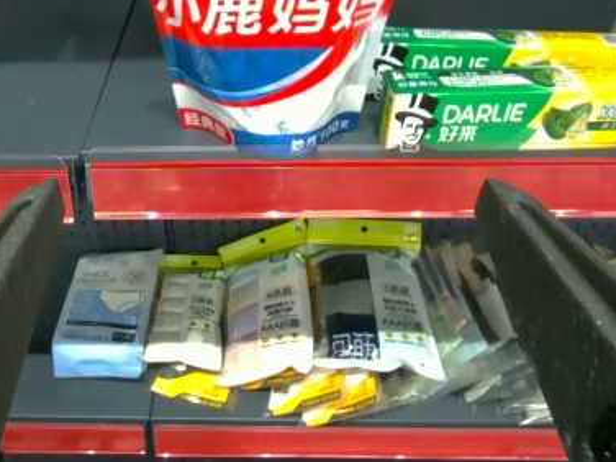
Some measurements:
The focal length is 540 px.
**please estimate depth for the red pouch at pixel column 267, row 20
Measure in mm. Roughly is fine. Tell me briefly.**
296 millimetres from the camera.

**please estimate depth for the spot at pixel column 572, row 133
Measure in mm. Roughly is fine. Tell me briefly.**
391 millimetres from the camera.

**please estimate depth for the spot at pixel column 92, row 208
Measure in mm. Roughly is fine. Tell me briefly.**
345 millimetres from the camera.

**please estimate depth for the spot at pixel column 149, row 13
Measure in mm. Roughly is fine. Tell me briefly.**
518 millimetres from the camera.

